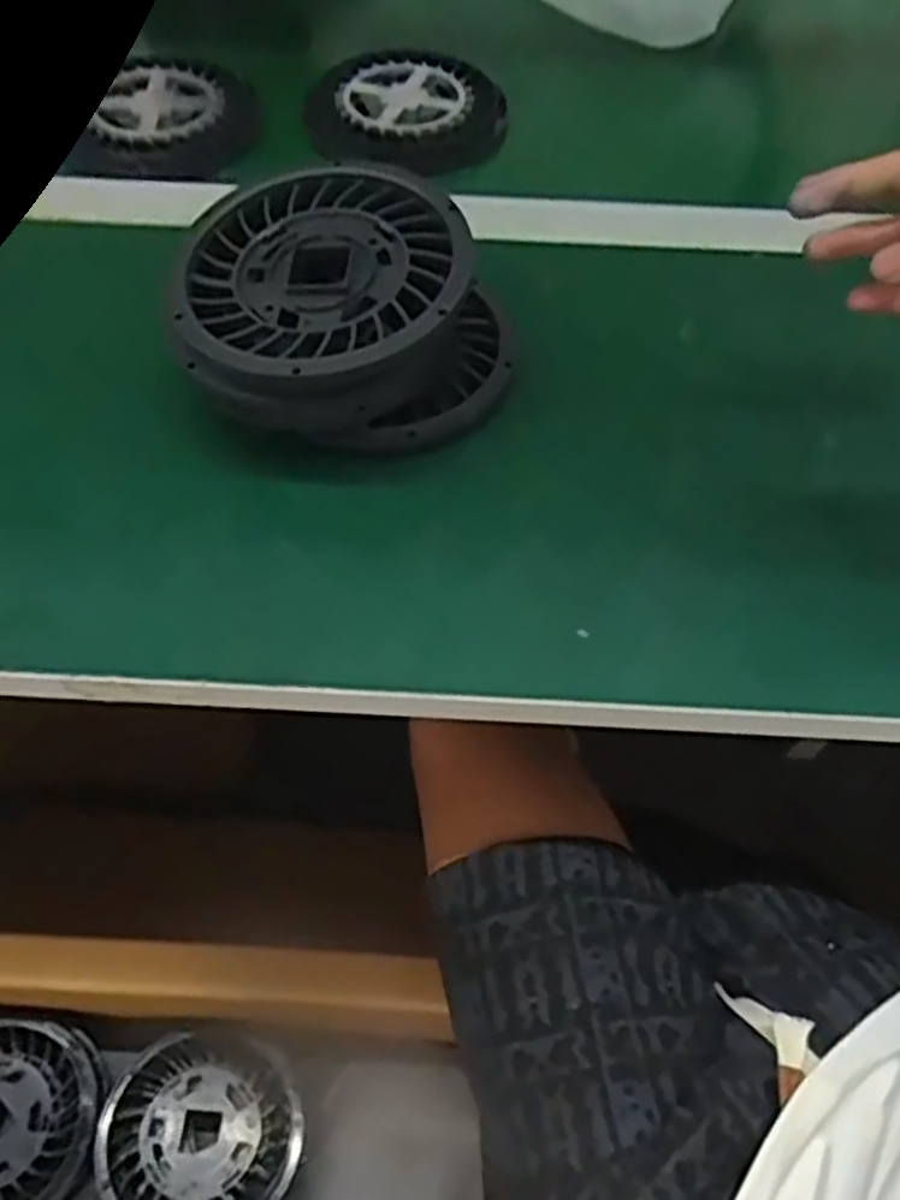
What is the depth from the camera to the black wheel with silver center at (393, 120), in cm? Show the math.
Opposite edges: (308, 94), (507, 129)
Real size across the line of sight ≈ 13.5 cm
Size in the image = √((507 − 308)² + (129 − 94)²) = 202 px
Focal length ≈ 890 px
Depth = focal length × real size ÷ size in the image = 890 × 13.5 ÷ 202 = 59.5 cm
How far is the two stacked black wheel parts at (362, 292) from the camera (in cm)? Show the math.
Opposite edges: (166, 307), (498, 307)
Real size across the line of sight ≈ 15.6 cm
Size in the image = 498 − 166 = 332 px
Depth = focal length × real size ÷ size in the image = 890 × 15.6 ÷ 332 = 41.8 cm
